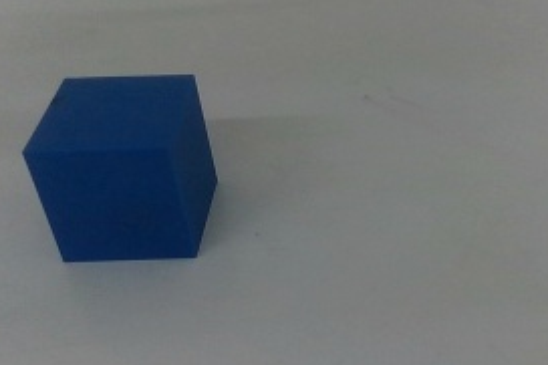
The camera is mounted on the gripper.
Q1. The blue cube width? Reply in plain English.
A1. roughly 7.1 centimetres

